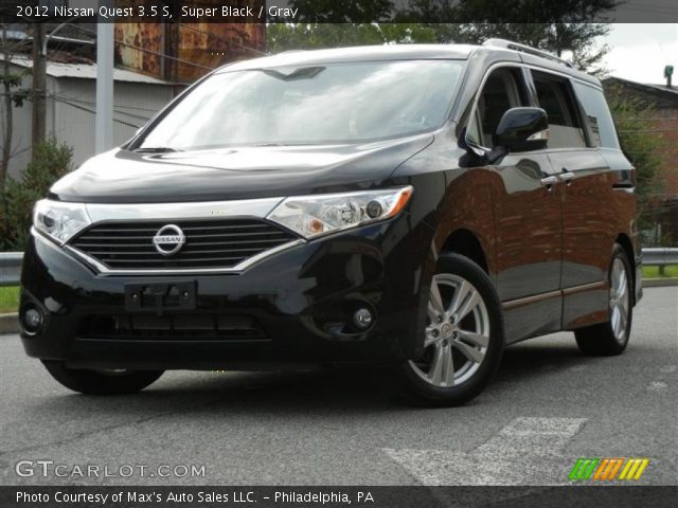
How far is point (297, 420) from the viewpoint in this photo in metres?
6.13

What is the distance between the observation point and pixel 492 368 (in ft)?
21.9

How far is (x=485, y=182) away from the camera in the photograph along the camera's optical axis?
22.9ft

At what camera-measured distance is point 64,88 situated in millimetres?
42781

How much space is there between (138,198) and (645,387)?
9.64ft

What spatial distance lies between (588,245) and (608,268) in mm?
541

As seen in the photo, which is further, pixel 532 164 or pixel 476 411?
pixel 532 164

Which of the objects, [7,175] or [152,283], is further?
[7,175]

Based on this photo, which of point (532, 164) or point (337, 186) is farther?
point (532, 164)

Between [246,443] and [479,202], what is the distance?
1.97m

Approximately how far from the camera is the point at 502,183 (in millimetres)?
7223

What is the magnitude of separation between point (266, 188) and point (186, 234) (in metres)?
0.39

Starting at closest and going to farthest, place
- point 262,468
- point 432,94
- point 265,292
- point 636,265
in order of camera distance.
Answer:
point 262,468, point 265,292, point 432,94, point 636,265

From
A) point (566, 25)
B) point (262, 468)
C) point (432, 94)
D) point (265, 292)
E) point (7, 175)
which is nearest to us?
point (262, 468)

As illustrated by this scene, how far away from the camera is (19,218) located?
2467 cm

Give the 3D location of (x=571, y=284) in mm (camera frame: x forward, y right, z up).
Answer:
(8320, 1342, -174)

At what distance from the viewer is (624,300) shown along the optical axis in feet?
31.7

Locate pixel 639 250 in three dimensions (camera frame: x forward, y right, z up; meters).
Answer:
(10.15, 2.11, 0.03)

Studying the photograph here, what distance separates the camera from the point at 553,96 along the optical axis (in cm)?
886

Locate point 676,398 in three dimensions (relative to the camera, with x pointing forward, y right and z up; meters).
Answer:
(7.05, 1.65, -0.71)

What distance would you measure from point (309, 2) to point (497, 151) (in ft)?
156

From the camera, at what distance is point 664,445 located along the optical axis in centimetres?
557

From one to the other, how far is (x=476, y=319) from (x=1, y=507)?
9.48 ft
